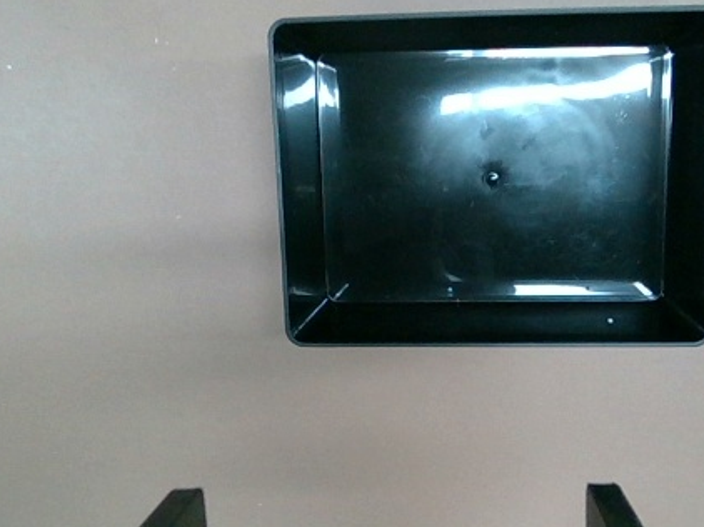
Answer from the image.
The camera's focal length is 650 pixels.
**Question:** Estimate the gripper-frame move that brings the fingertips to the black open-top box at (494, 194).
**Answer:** Right 63 mm, up 72 mm, forward 411 mm.

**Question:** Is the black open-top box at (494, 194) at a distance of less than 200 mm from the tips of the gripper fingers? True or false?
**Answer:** False.

